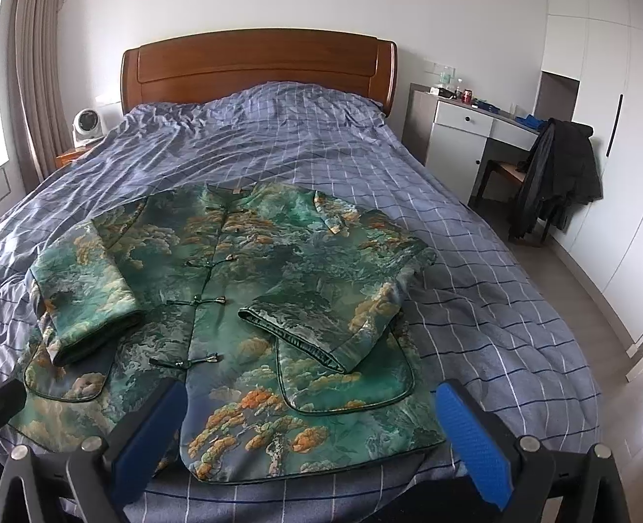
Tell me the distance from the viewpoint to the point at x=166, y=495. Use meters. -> The camera is 0.207 meters from the point at x=166, y=495.
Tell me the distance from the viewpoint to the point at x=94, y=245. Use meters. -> The camera is 0.415 meters from the point at x=94, y=245.
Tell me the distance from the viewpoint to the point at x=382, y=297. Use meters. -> The camera is 0.346 meters from the point at x=382, y=297.
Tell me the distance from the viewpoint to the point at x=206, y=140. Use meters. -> The camera is 1.176 meters from the point at x=206, y=140.
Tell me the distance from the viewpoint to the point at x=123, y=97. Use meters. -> The camera is 1.574 meters from the point at x=123, y=97.
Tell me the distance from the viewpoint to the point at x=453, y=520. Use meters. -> The camera is 0.178 meters from the point at x=453, y=520.
